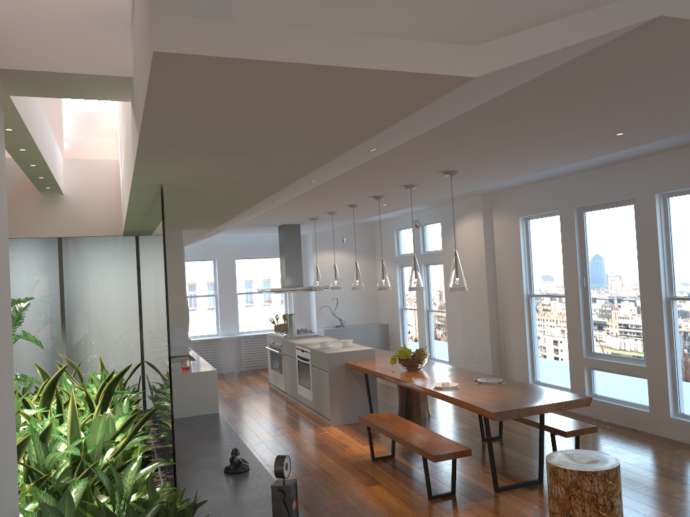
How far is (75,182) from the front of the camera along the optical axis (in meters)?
6.28

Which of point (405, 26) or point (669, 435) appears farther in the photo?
point (669, 435)

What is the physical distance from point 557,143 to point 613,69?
1529 mm

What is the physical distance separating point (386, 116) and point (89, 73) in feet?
4.02

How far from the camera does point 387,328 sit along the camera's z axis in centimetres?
1140

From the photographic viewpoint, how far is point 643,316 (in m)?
5.89

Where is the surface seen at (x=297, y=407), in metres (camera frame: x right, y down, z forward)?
(-0.63, 1.97, 7.88)

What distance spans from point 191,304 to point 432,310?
450cm

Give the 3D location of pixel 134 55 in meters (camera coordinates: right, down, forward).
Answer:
(-0.80, -0.77, 2.26)

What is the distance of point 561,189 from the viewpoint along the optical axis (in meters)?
6.89

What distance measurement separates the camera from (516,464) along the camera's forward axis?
203 inches

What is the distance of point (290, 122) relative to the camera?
6.87ft

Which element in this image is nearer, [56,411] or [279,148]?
[279,148]

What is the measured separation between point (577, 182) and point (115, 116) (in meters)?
5.19

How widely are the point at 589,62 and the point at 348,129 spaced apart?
1035 millimetres

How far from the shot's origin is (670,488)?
4.45 m

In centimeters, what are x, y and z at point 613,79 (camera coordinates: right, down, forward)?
(119, -79, 265)

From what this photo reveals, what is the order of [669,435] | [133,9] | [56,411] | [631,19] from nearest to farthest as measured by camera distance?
[631,19] < [133,9] < [56,411] < [669,435]

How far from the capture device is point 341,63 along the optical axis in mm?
1553

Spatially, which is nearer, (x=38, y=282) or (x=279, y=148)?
(x=279, y=148)

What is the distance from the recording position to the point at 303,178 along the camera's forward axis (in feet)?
11.2

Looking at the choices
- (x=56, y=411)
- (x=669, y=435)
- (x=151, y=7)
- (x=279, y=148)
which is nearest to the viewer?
(x=151, y=7)

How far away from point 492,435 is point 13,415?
4816 mm
